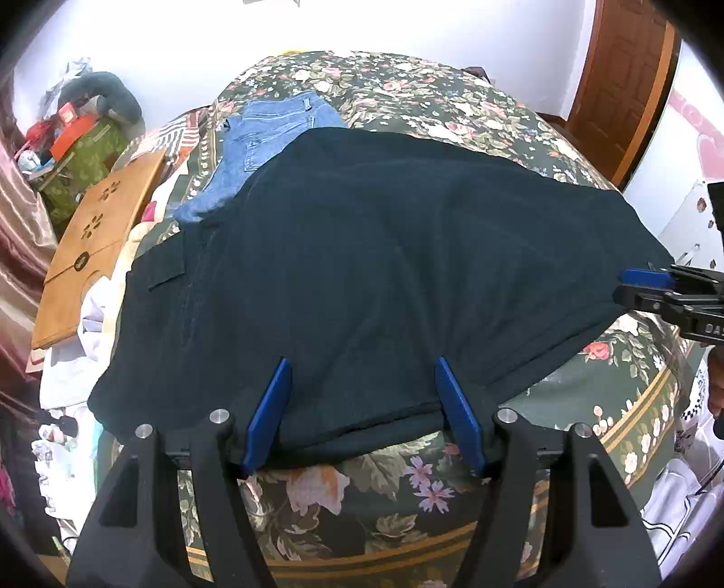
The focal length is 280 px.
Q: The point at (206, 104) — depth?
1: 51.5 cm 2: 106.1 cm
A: 2
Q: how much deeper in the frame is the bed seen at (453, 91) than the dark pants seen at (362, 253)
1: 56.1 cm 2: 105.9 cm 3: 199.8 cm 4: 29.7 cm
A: 4
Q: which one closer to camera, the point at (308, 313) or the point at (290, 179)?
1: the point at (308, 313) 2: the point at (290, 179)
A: 1
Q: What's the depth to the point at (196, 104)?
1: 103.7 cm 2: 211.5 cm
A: 1
